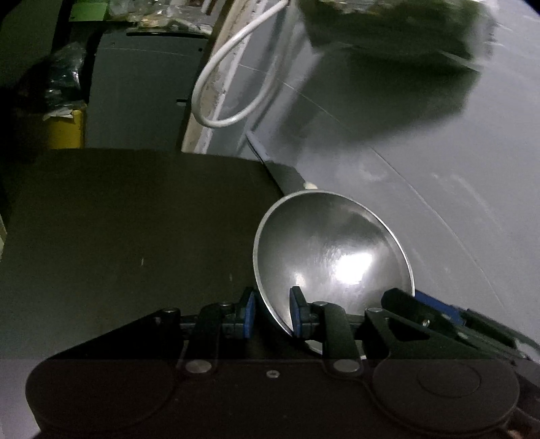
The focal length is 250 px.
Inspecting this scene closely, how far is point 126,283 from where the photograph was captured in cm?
19.9

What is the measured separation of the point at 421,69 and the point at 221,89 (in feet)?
1.535

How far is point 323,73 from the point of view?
0.414 metres

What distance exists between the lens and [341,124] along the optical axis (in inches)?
15.44

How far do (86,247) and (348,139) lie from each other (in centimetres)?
39.9

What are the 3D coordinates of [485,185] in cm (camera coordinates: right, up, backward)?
(25.1, 5.3, -21.2)

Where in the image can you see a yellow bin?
[66, 130]

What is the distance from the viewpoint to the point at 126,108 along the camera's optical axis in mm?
751

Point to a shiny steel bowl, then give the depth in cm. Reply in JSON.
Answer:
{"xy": [334, 257], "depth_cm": 19.1}

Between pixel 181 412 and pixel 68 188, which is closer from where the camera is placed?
pixel 181 412

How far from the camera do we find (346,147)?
389 millimetres

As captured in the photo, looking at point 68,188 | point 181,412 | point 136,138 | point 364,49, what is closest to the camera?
point 181,412

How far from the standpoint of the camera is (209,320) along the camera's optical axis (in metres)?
0.084

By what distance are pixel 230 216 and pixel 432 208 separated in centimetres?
26.6

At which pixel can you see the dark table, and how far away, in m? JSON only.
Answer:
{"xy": [118, 236], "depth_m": 0.227}

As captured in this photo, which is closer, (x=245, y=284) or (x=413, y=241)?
(x=245, y=284)

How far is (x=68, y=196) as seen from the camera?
0.225 m

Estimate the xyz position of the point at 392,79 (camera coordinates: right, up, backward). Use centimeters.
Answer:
(18.3, 22.9, -29.9)

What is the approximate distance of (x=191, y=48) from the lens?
70.9 centimetres

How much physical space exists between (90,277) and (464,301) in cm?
41.1
